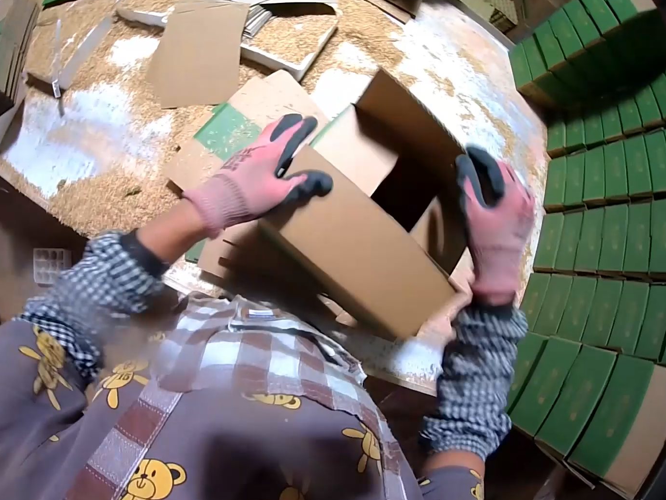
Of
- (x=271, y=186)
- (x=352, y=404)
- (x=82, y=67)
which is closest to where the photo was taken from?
(x=352, y=404)

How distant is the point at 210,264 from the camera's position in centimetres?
50.5

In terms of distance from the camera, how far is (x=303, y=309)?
0.55 metres

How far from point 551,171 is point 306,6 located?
2.918 ft

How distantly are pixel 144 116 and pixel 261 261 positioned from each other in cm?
42.0

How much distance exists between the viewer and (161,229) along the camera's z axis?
0.24 meters

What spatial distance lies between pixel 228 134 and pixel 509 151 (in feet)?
2.56

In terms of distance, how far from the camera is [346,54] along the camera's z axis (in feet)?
2.04

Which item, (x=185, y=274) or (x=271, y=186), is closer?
(x=271, y=186)

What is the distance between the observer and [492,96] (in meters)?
0.75

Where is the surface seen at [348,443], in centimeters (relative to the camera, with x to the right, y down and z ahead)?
(1.6, 13.4, 17.5)

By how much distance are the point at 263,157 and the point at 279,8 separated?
501 mm

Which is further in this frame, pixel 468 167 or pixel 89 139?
pixel 89 139

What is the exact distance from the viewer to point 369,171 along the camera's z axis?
13.25 inches

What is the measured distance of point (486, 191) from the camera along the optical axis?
0.27m

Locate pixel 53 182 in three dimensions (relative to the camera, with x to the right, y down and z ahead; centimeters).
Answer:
(-63.3, -16.0, 44.3)

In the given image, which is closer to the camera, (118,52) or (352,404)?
(352,404)

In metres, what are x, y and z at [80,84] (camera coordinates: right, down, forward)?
(-0.601, -0.418, 0.443)

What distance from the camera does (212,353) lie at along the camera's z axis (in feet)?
0.63

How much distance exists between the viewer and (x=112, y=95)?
47.9cm

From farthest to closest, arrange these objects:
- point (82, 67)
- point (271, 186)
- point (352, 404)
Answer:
1. point (82, 67)
2. point (271, 186)
3. point (352, 404)

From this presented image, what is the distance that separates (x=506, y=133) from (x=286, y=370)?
2.989 feet

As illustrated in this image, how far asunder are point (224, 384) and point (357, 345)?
19.27 inches
